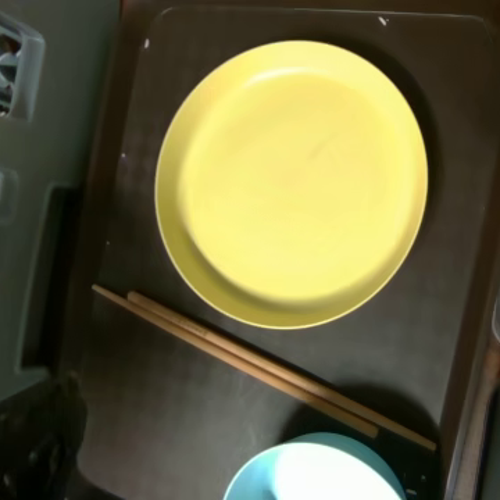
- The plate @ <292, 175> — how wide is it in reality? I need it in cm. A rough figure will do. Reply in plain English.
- I'd put it at 19 cm.
